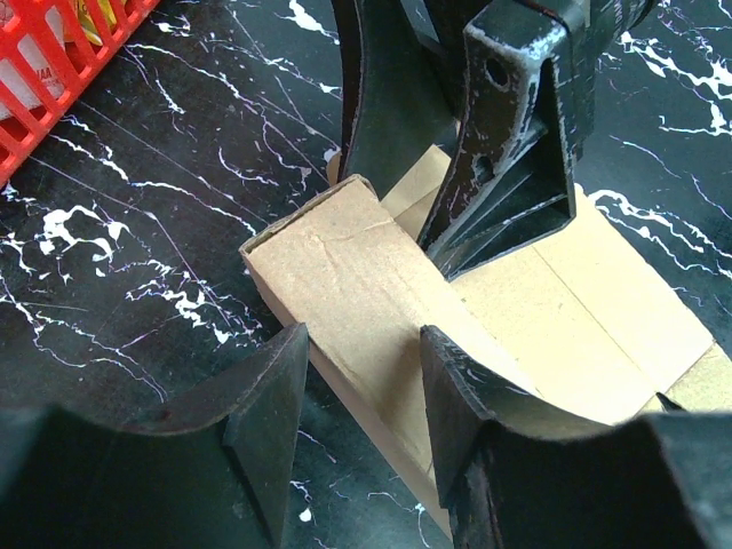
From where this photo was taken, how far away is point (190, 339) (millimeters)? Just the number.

227

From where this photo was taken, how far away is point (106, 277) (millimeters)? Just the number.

229

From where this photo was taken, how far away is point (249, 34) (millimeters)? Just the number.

275

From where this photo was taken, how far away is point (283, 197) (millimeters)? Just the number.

252

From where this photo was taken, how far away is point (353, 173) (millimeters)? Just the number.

197

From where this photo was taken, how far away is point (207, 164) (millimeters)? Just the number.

251

